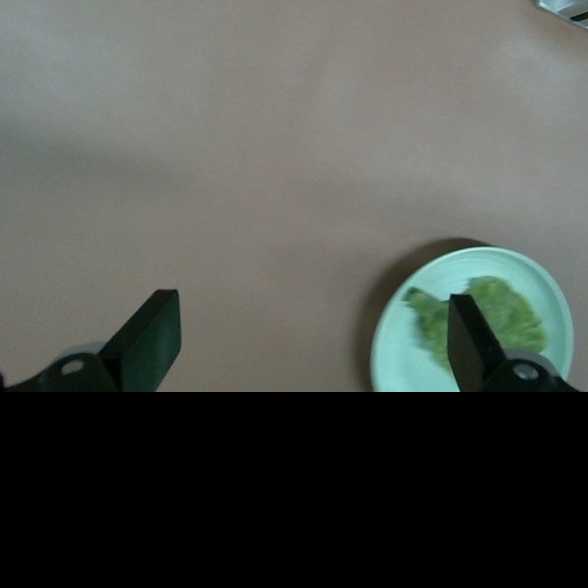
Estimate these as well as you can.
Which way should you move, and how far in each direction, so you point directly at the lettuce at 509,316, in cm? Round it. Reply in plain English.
About 17 centimeters to the right and 13 centimeters down.
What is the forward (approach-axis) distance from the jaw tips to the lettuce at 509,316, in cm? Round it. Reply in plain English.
The lettuce at 509,316 is 27 centimeters ahead.
